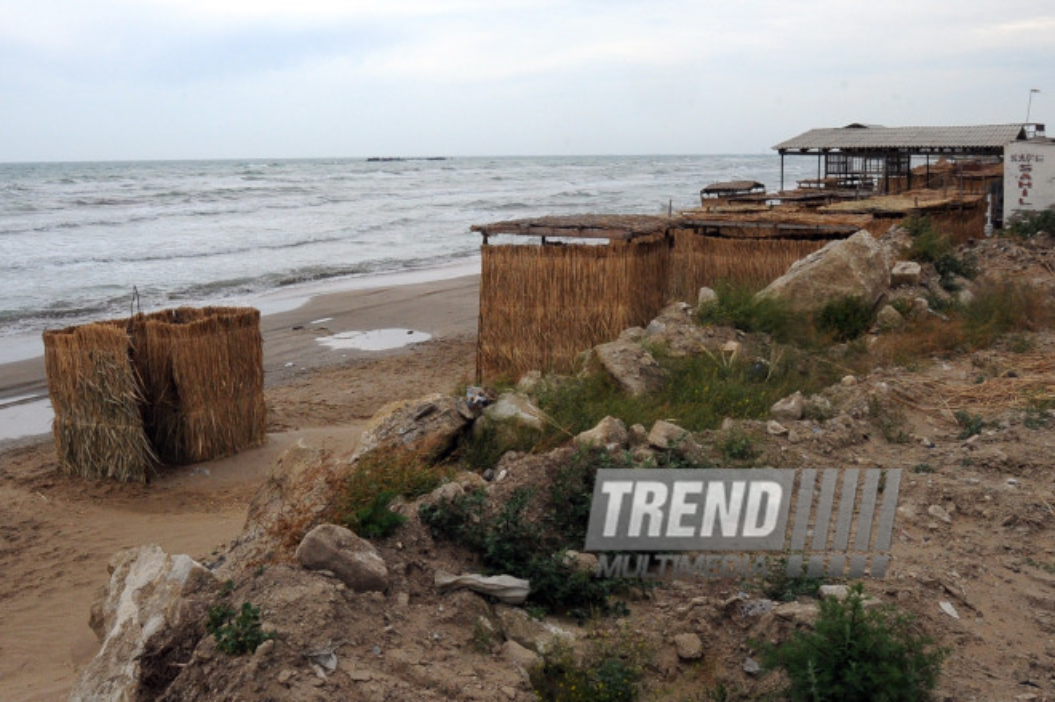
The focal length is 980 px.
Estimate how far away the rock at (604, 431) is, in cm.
586.3
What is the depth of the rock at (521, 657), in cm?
388.3
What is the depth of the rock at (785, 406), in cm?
680.1
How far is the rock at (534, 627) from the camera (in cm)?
412.1
